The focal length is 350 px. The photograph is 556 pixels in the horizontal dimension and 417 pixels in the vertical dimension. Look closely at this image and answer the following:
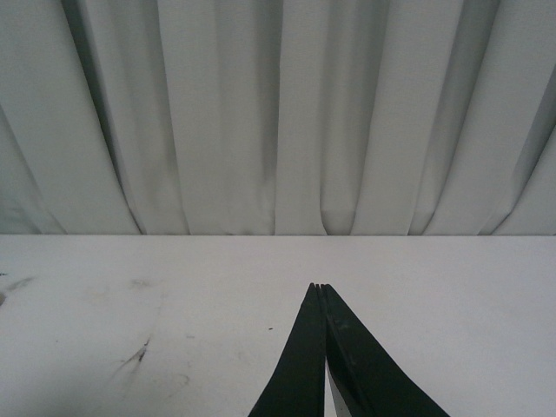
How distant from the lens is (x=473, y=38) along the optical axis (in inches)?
16.58

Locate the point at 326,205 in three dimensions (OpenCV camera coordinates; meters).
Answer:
(0.077, -0.012, 0.559)

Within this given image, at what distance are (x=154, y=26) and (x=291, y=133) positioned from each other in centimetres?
20.9

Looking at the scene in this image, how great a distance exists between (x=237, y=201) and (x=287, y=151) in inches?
4.61

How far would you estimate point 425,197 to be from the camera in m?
0.554

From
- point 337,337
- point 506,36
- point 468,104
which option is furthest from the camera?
point 468,104

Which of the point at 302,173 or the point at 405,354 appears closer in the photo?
the point at 405,354

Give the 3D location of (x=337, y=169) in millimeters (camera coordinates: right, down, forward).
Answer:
(89, -64, 519)

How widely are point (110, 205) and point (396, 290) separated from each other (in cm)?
45.8

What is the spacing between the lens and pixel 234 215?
1.845 feet

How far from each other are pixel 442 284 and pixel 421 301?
0.052 m

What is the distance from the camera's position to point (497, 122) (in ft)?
1.502

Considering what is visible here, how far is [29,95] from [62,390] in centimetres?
36.2

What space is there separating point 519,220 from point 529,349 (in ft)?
0.841

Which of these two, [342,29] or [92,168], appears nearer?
[342,29]

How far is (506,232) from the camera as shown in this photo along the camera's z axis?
0.601 metres

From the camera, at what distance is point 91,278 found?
1.667 ft

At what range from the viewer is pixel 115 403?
344 mm

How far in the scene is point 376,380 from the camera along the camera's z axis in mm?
64

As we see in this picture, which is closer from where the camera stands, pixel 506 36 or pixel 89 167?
pixel 506 36

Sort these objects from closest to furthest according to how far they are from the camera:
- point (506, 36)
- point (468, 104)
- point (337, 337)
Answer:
point (337, 337)
point (506, 36)
point (468, 104)

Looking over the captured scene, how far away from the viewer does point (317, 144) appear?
18.94 inches

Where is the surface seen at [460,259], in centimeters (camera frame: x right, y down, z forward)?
(29.2, 7.5, 55.1)
